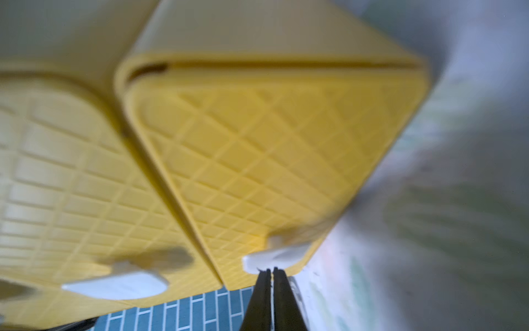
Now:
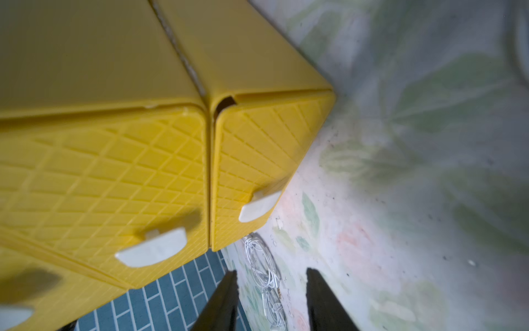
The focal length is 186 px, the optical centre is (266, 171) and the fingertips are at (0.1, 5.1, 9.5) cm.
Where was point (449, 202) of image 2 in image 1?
out of view
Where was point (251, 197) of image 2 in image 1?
[266, 242]
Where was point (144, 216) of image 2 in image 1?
[95, 247]
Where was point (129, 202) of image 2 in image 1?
[52, 229]
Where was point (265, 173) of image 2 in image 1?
[280, 213]
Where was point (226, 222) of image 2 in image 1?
[236, 264]
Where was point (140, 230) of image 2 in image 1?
[103, 259]
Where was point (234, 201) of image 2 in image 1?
[237, 243]
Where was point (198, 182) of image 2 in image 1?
[158, 216]
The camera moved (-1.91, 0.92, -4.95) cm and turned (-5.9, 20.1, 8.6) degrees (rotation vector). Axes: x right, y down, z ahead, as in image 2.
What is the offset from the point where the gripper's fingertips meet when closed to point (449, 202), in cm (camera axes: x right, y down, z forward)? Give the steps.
Same point in image 1: out of view, so can't triangulate
Estimated depth ≈ 8.0 cm
Right of the camera = (x - centre x) · depth / focal length = (449 - 266) · 8.0 / 186 = 7.9 cm
Down from the camera = (y - centre y) · depth / focal length = (202 - 171) · 8.0 / 186 = 1.3 cm
Offset = (right, down, depth) - fingertips = (7.9, 1.3, 8.0) - (0.1, 5.1, 9.5) = (7.8, -3.8, -1.5) cm
Between the fingers? no
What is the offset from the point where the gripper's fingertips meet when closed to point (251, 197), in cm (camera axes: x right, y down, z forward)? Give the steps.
Same point in image 1: (266, 242)
Lens distortion: small
With the camera's turn undone = (266, 242) rotated by (5.9, -20.1, -8.6) degrees = (209, 228)
Parallax in x = 209 - 251 = -42 px
Pixels from centre = 209 - 266 = -57 px
Depth = (focal length · move right - pixels from centre · move ahead) / parallax = (186 · (-1.91) - (-57) · (-4.95)) / (-42) = (-355.26 - 282.15) / (-42) = -637.41 / (-42) = 15.2 cm
Right of the camera = (x - centre x) · depth / focal length = (251 - 266) · 15.2 / 186 = -1.2 cm
Down from the camera = (y - centre y) · depth / focal length = (197 - 171) · 15.2 / 186 = 2.1 cm
Offset = (right, down, depth) - fingertips = (-1.2, 2.1, 15.2) - (0.1, 5.1, 9.5) = (-1.3, -3.0, 5.7) cm
Between the fingers? no
